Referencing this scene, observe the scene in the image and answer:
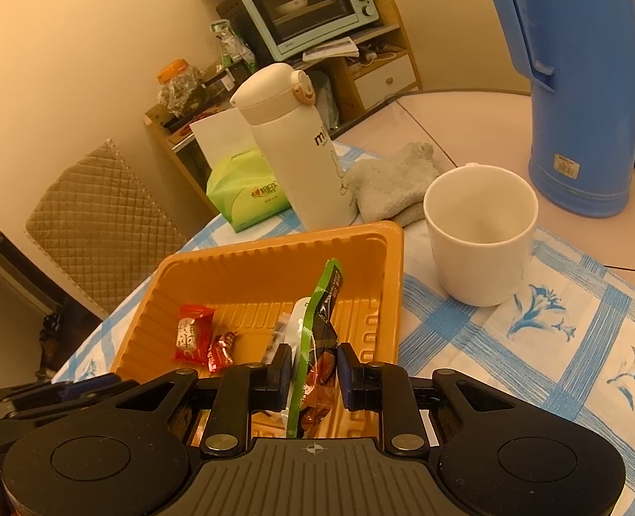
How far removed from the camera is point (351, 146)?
1.538ft

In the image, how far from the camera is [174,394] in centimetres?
7.2

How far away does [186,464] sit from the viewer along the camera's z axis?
4.6cm

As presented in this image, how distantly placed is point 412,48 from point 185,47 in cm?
82.3

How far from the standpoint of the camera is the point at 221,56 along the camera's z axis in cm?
97.7

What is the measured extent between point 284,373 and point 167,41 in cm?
123.7

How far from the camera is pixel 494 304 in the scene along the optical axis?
0.725 feet

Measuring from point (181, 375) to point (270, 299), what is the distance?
0.234 meters

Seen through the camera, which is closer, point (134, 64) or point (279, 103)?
point (279, 103)

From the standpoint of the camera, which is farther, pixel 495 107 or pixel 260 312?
pixel 495 107

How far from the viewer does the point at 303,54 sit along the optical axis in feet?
2.826

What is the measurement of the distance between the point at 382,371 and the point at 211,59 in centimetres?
124.6

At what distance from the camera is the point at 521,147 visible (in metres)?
0.334

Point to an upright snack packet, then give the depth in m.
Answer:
(319,341), 0.122 m

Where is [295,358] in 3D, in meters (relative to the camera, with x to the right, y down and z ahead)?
(-0.008, 0.038, 0.116)

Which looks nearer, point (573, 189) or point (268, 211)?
point (573, 189)

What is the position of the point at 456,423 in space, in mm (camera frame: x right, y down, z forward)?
(34, 39, 63)

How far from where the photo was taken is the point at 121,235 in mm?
914
